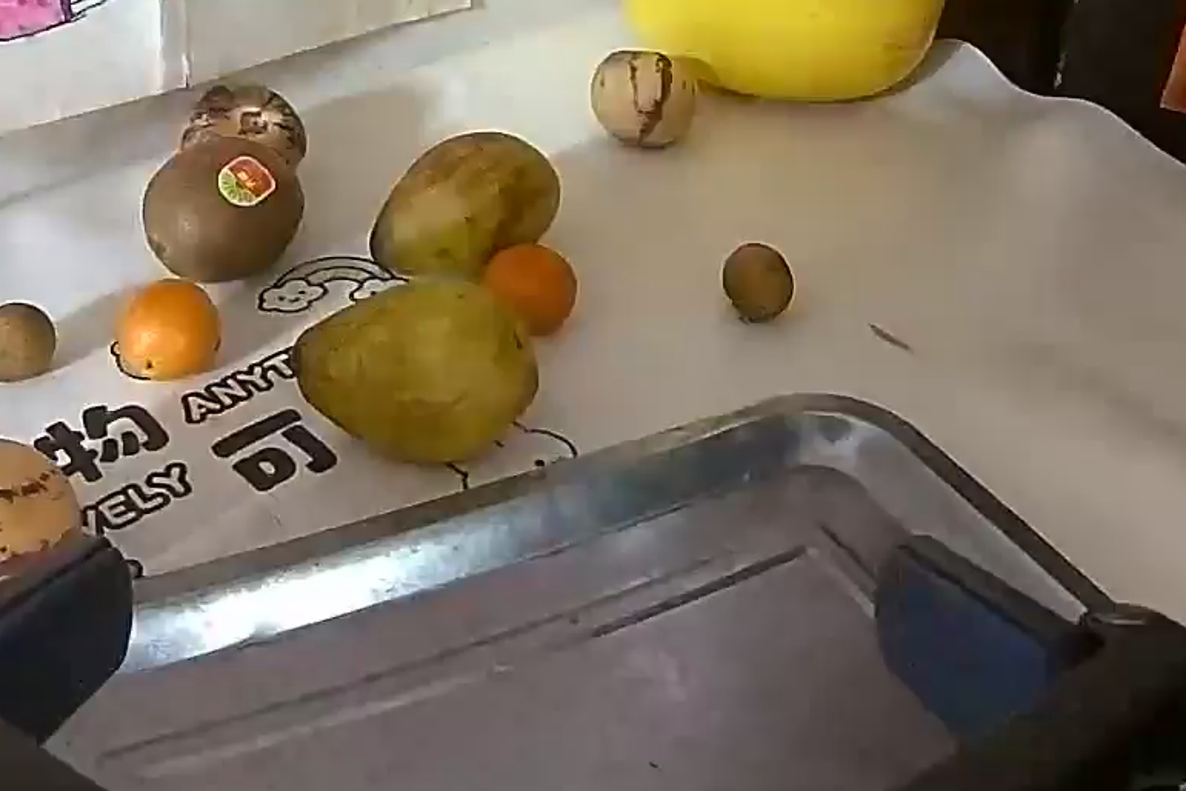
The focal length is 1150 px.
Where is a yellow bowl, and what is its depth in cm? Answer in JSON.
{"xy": [766, 17], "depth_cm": 52.8}
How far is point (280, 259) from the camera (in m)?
0.45
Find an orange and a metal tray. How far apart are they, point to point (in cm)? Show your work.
Orange: at (545, 282), depth ≈ 40.9 cm
Metal tray: at (622, 650), depth ≈ 30.0 cm
Difference across the image ≈ 10.0 cm
Depth difference = 40.9 − 30.0 = 10.9 cm
Straight-line distance = √(difference across the image² + depth difference²) = √(10.0² + 10.9²) = 14.8 cm
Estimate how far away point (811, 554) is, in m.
0.33
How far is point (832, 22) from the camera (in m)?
0.53
